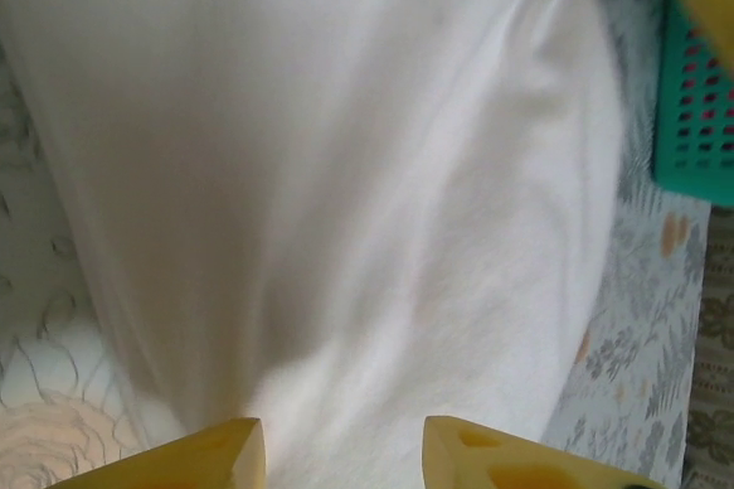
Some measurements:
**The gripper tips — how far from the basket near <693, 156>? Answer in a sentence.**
The basket near <693, 156> sits 0.357 metres from the gripper's fingertips.

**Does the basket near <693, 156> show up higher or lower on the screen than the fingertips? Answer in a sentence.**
In the photo, the basket near <693, 156> appears higher than the fingertips.

